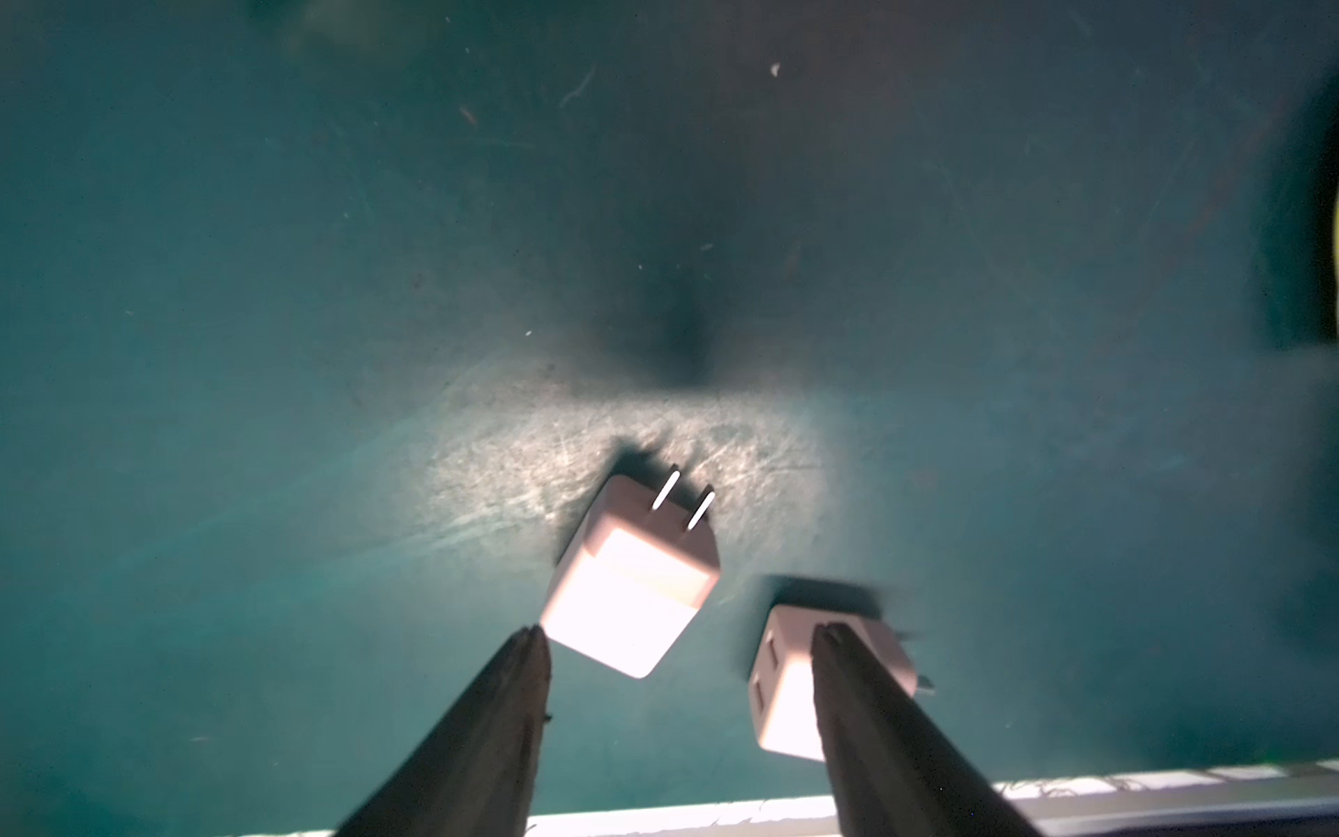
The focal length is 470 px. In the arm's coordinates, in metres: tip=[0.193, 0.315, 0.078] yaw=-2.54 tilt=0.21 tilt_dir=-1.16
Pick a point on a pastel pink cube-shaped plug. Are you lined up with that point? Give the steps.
Pastel pink cube-shaped plug: at (639, 568)
Going straight down, the gripper lands at: (662, 562)
Offset right in the image ≈ -0.006 m
Offset up in the image ≈ -0.002 m
Image right, in the arm's axes = (cos(yaw), sin(yaw)) = (cos(-2.54), sin(-2.54)) = (-0.824, -0.566)
Image up, in the arm's axes = (-sin(yaw), cos(yaw)) = (0.566, -0.824)
Move = offset right × image right + offset up × image up = -0.006 × (-0.824, -0.566) + (-0.002) × (0.566, -0.824) = (0.004, 0.005) m
New position = tip + move = (0.193, 0.315) + (0.004, 0.005) = (0.197, 0.320) m
Distance to move = √(0.004² + 0.005²) = 0.006 m
Lined up (within 0.02 m)? 0.006 < 0.02, so yes
